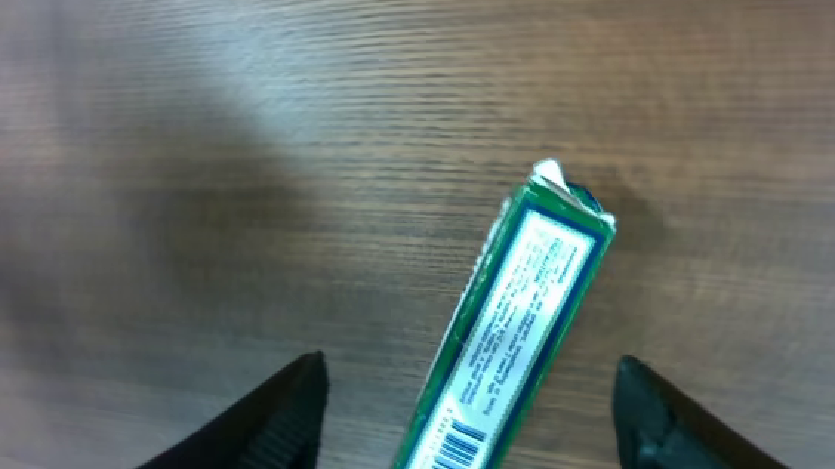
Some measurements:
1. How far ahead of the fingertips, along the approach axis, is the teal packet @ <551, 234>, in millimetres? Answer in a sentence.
The fingertips would come level with the teal packet @ <551, 234> after a forward move of 34 millimetres.
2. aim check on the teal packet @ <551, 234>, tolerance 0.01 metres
Nope.
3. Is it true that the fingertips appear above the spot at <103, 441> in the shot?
Yep.
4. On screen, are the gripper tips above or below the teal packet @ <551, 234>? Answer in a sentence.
The gripper tips appear below the teal packet @ <551, 234> in the picture.
